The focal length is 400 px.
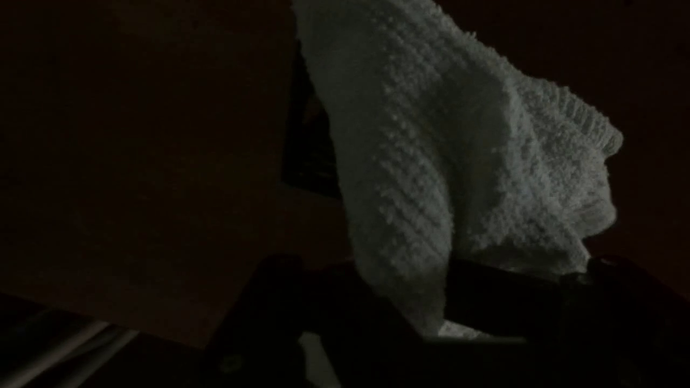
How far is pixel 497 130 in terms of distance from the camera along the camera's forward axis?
0.420ft

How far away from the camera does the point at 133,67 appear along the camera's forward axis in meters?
0.359

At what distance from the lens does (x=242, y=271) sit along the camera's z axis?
17.31 inches

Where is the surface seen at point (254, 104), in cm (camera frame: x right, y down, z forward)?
(-8.2, -8.1, 34.9)

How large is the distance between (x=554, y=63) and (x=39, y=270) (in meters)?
0.618

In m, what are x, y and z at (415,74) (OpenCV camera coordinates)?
(0.022, -0.039, 0.127)

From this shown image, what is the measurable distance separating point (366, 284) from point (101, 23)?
1.194 ft

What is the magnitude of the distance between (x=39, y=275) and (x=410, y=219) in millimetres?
584

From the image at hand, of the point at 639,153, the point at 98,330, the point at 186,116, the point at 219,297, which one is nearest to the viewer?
the point at 639,153

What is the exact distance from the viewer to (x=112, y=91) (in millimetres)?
374

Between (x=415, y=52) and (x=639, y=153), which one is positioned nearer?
(x=415, y=52)

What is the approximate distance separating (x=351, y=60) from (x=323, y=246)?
289 mm

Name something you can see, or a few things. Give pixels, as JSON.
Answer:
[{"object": "cloth", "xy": [398, 134]}]

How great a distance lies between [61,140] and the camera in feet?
1.352

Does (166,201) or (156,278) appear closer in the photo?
(166,201)

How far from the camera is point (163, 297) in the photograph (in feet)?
1.590

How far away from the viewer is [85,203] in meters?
0.444

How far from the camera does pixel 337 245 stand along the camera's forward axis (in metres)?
0.398
